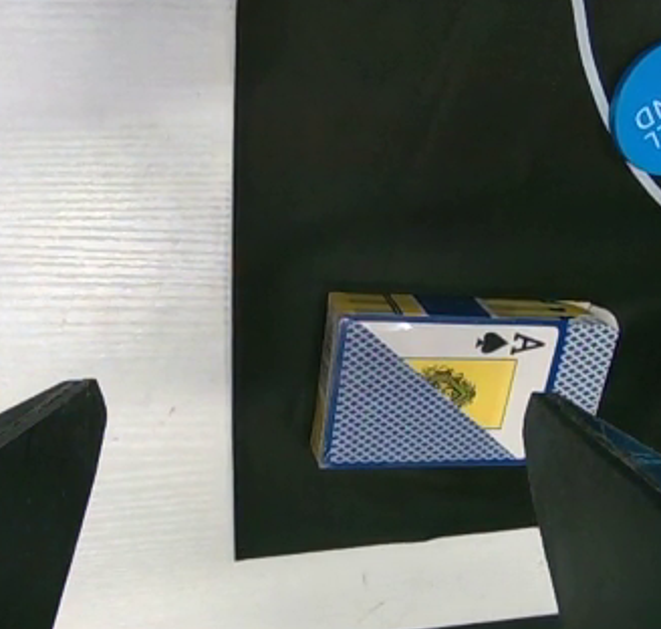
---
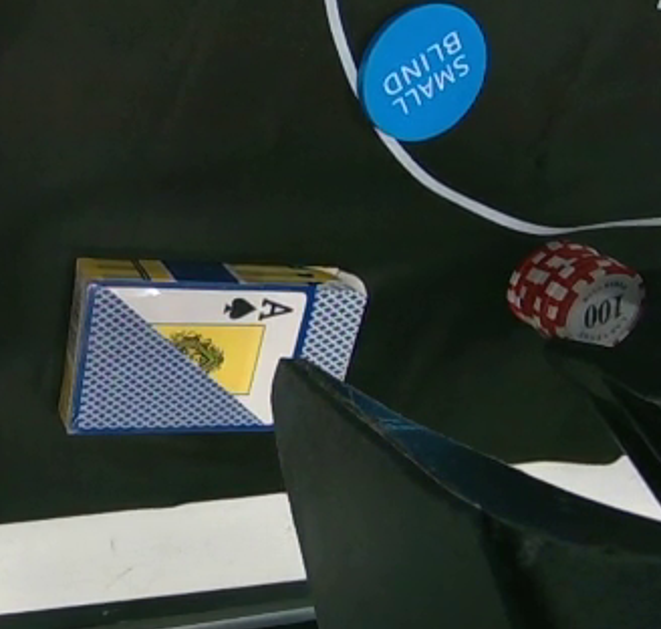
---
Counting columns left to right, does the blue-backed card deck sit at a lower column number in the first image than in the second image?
no
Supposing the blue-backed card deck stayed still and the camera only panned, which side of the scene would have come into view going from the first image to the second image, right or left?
right
